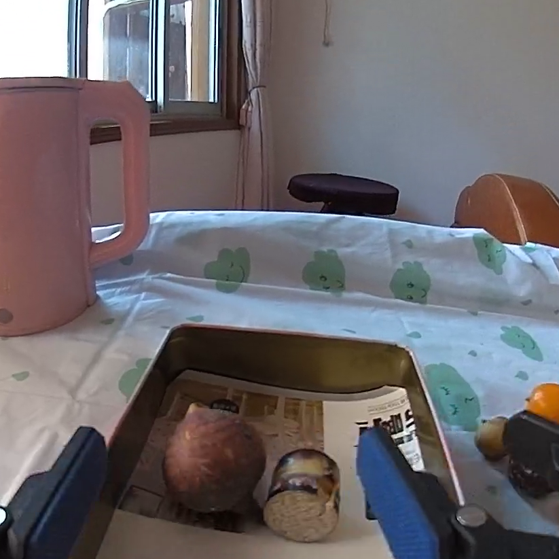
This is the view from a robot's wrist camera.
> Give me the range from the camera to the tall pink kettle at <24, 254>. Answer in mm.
306
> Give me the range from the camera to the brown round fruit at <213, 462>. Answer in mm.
161
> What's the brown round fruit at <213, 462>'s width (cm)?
4.1
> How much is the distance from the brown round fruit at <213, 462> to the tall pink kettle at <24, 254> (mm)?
244
